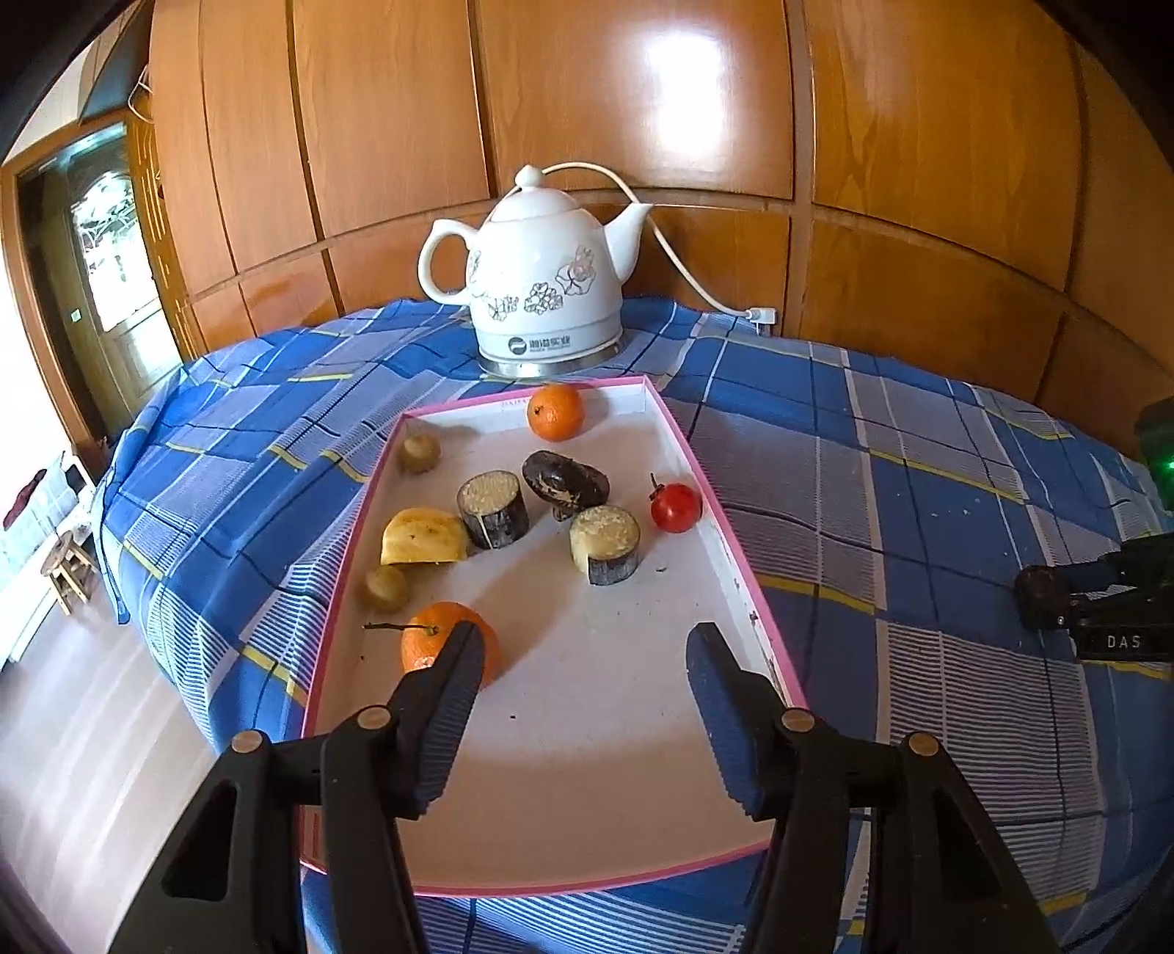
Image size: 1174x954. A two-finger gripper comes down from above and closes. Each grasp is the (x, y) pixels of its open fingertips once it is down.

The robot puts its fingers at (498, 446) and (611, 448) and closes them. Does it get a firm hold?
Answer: No

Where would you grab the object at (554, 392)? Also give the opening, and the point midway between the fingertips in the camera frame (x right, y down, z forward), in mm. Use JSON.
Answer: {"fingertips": [[503, 433], [610, 425]], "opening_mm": 74, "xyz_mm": [-18, -57, 307]}

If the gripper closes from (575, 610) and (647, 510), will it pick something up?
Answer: No

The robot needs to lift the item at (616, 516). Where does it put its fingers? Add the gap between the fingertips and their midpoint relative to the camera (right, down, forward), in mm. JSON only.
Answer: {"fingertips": [[550, 558], [660, 556]], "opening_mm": 55, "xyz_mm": [11, 22, 222]}

